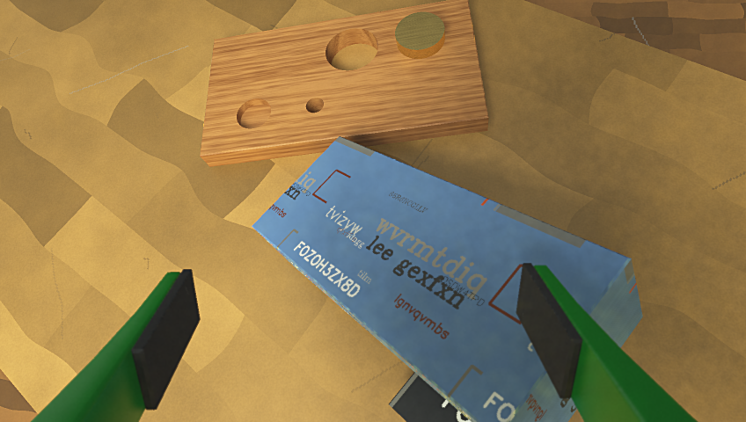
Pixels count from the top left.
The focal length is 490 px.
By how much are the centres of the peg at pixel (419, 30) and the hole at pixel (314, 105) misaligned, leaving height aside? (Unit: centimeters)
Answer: about 6.1 centimetres
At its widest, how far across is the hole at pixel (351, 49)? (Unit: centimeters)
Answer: about 2.7 centimetres
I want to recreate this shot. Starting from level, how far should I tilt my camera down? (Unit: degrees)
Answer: about 64°
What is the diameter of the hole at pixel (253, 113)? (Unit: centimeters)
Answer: about 1.8 centimetres
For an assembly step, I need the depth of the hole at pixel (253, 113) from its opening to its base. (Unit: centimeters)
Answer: about 0.5 centimetres
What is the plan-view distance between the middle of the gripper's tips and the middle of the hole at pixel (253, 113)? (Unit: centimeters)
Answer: about 13.4 centimetres
